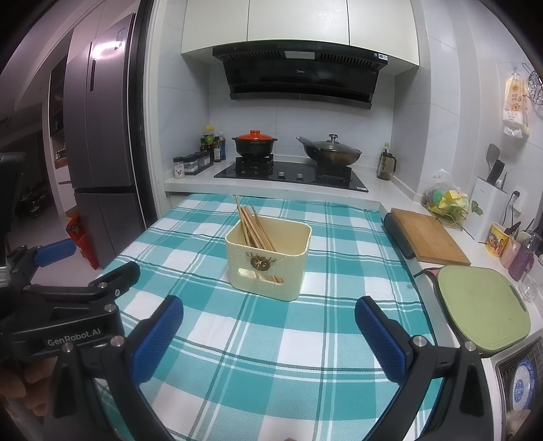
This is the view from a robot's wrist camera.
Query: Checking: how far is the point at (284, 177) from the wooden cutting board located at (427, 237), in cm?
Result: The segment joining the point at (284, 177) and the wooden cutting board located at (427, 237) has a length of 68.3 cm.
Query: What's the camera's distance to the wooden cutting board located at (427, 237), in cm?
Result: Measured from the camera, the wooden cutting board located at (427, 237) is 50.1 cm away.
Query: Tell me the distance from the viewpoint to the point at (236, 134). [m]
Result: The camera is separated from the point at (236, 134) by 1.300 m.
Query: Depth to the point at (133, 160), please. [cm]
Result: Measured from the camera, the point at (133, 160) is 81.7 cm away.
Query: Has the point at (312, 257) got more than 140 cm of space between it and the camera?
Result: no
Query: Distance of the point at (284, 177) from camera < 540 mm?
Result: no
